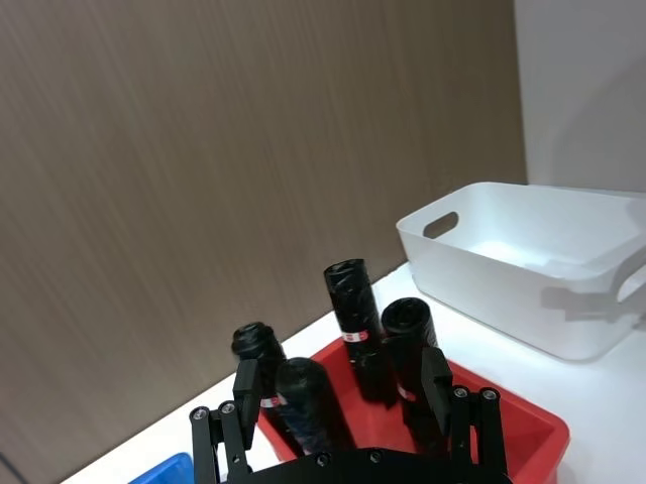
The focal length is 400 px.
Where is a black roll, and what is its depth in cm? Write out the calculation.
Position in the image: (310, 408)
Edges: (284, 419), (335, 398)
Size in pixels = √((335 - 284)² + (419 - 398)²) = 55 px
Actual size ≈ 3.9 cm
Depth = focal length × actual size / size in pixels = 400 × 3.9 / 55 = 28.4 cm
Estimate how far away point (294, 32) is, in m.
0.535
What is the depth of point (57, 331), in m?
0.449
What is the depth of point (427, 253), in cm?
55.4
